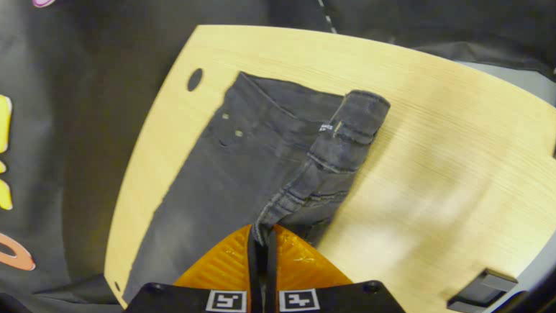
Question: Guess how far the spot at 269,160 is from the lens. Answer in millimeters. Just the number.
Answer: 281

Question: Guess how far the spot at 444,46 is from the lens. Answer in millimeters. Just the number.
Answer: 655

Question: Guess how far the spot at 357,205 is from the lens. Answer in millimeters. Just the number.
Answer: 224

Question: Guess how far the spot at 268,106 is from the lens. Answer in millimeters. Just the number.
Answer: 293

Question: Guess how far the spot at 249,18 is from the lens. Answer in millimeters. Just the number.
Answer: 547

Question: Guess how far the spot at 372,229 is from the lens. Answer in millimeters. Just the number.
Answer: 211

